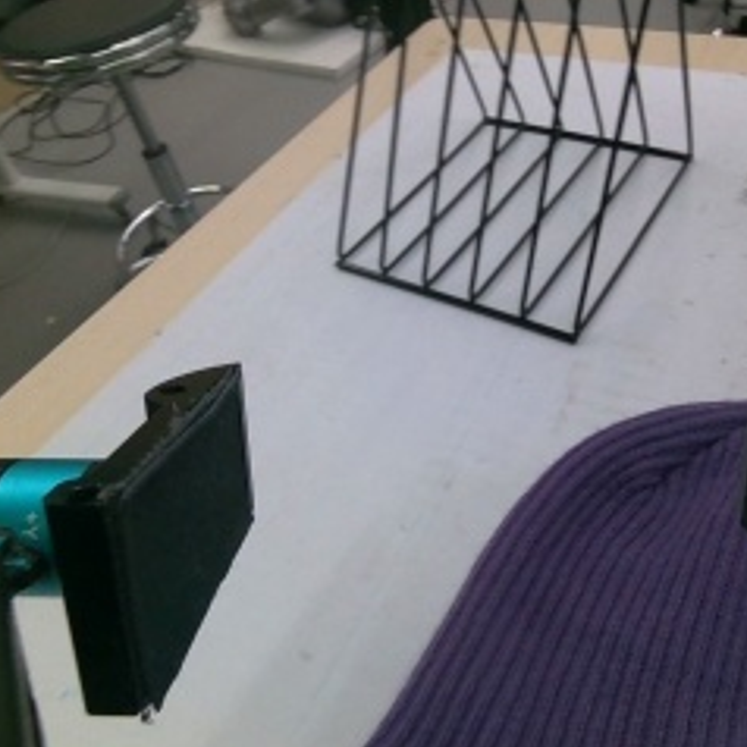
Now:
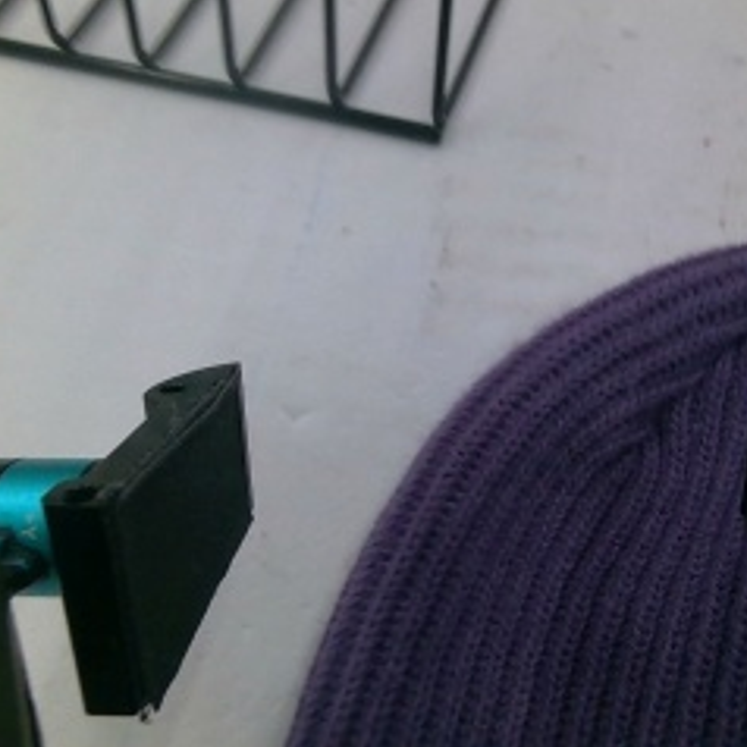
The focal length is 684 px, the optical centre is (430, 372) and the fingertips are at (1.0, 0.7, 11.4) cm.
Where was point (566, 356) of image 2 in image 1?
[620, 436]
